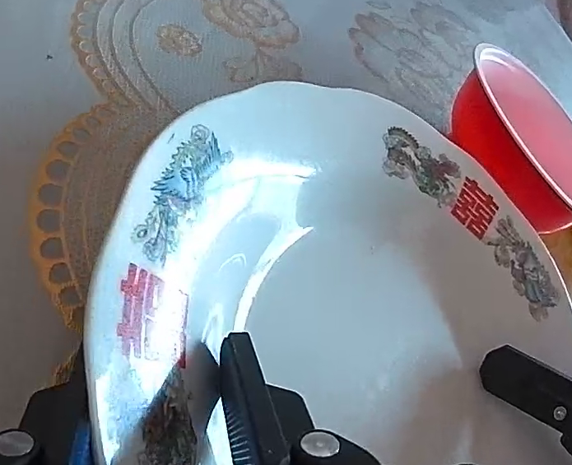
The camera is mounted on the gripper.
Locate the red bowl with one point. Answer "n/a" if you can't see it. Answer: [522, 150]
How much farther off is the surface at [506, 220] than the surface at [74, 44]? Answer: 3cm.
